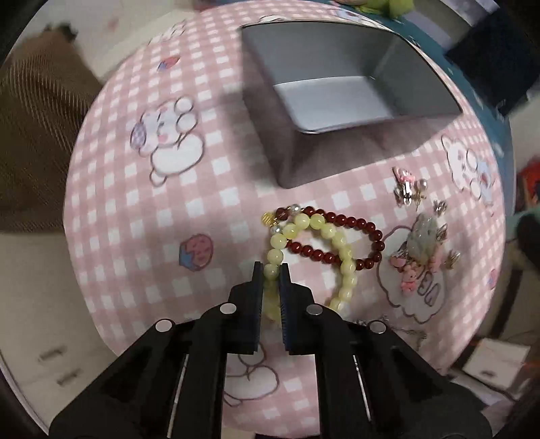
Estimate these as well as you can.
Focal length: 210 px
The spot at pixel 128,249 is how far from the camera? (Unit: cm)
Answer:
Roughly 12.4 cm
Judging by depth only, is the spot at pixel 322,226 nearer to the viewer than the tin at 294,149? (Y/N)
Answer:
N
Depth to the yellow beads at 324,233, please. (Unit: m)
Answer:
Roughly 0.129 m
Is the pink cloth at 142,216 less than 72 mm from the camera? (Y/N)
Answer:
N
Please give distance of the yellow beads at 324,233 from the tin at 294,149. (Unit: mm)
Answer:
Roughly 64 mm
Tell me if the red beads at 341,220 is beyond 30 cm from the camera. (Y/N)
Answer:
N
